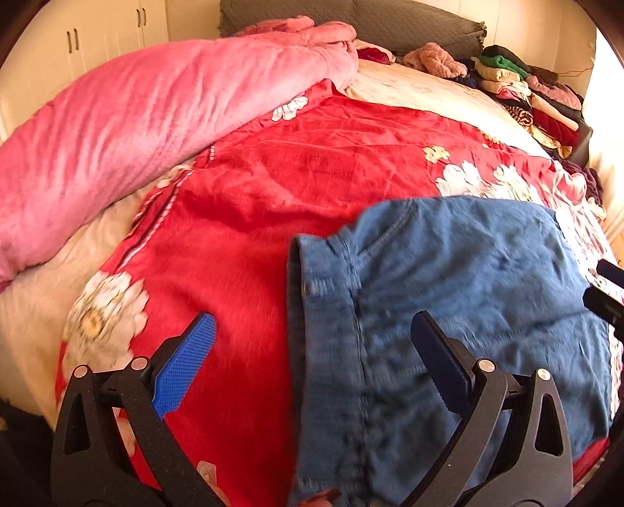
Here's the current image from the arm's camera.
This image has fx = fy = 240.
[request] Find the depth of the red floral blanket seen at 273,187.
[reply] 23.5cm
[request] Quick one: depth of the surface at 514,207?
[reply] 23.6cm
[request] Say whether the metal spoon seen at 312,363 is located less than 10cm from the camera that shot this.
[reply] not in view
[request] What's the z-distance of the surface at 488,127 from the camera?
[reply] 53.5cm
